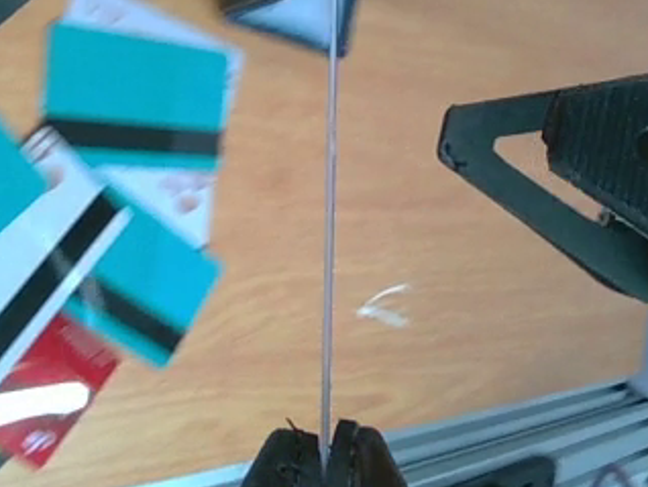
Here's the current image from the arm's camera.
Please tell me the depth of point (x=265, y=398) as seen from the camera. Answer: Somewhere near 404 mm.
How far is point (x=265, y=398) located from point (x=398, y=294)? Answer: roughly 106 mm
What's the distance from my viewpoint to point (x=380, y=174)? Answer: Its depth is about 435 mm.
